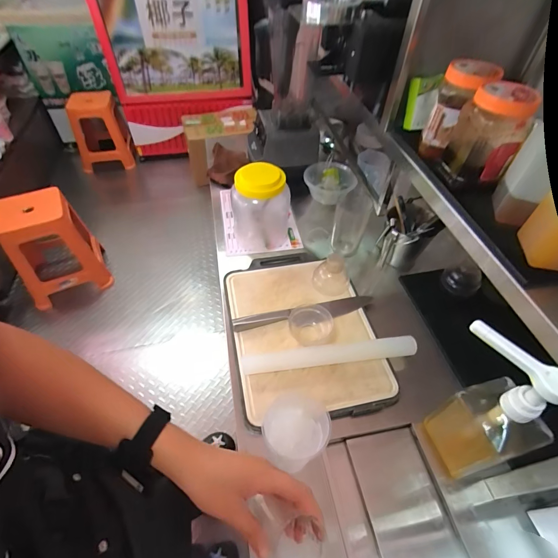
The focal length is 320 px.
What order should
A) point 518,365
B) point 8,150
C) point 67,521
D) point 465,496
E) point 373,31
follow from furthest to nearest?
point 8,150 → point 373,31 → point 465,496 → point 518,365 → point 67,521

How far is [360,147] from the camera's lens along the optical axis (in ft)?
3.71

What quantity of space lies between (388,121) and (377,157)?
0.34 m

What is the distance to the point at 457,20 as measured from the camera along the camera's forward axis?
52.5cm

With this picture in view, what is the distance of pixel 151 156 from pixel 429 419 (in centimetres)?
255.7

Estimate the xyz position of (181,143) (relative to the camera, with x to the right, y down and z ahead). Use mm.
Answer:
(-709, -984, 2346)

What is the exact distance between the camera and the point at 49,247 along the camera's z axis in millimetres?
1736

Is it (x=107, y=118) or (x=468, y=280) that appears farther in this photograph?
(x=107, y=118)

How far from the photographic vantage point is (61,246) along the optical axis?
1.73 meters

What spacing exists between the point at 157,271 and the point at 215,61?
4.497ft

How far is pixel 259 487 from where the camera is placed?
33.2 centimetres

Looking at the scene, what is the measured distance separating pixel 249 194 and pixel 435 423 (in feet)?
1.93

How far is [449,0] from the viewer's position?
497 millimetres

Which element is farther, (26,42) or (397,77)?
(26,42)

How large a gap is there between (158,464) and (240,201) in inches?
23.06

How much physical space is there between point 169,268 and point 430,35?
1.74 m

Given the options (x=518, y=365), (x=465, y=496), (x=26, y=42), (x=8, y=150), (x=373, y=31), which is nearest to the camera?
(x=518, y=365)

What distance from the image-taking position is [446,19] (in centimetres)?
52.1

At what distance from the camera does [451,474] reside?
536mm

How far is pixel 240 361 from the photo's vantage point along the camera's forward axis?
617 mm

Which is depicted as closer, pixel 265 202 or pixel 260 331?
pixel 260 331

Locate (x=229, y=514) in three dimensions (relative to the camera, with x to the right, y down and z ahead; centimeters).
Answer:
(-5.0, 23.8, 32.5)

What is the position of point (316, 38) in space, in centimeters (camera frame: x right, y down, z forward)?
(9.7, -62.1, 83.3)
